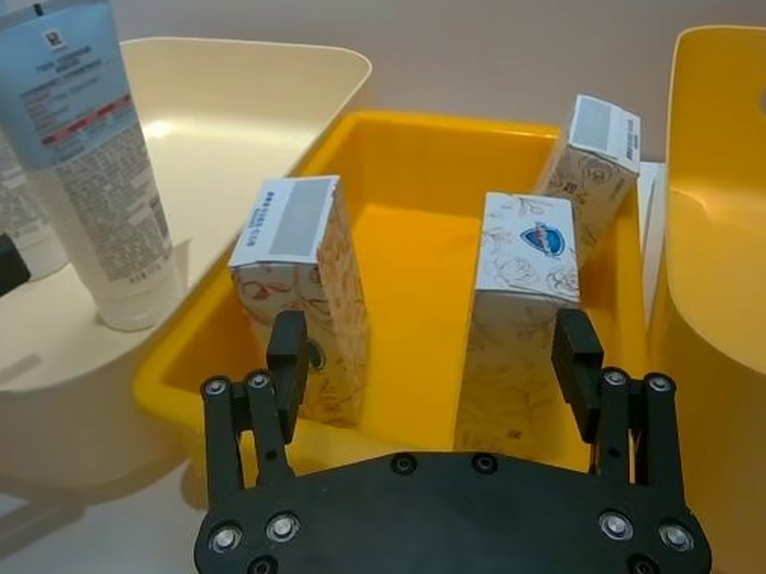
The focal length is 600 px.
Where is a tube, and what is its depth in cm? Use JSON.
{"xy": [46, 59], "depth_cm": 25.8}
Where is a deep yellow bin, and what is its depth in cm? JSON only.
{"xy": [418, 173], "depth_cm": 39.8}
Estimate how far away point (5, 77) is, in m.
0.243
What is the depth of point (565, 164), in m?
0.279
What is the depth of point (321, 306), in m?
0.228
